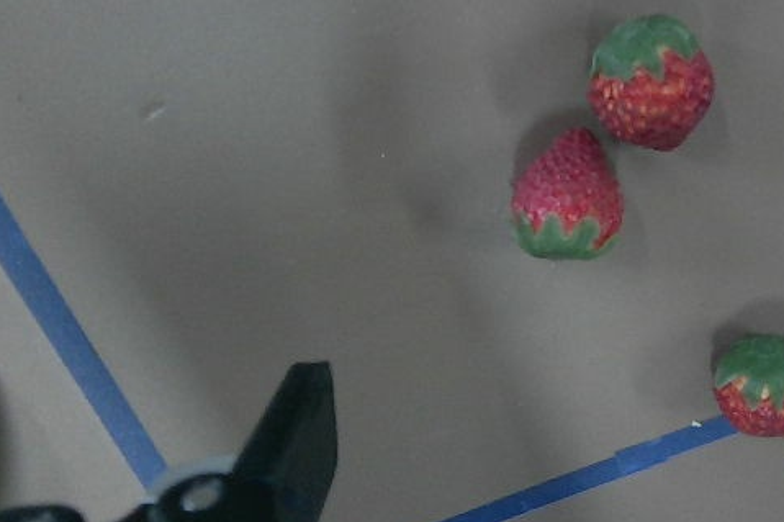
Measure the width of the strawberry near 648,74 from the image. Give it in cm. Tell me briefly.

I'd put it at 3 centimeters.

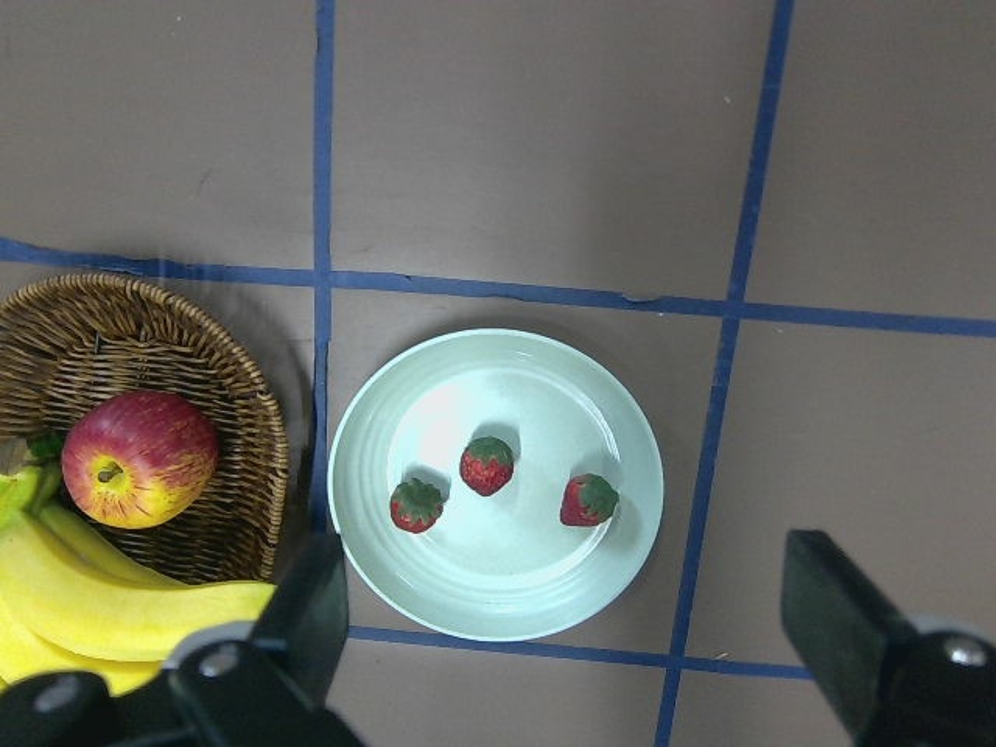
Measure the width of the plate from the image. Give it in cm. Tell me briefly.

I'd put it at 20 centimeters.

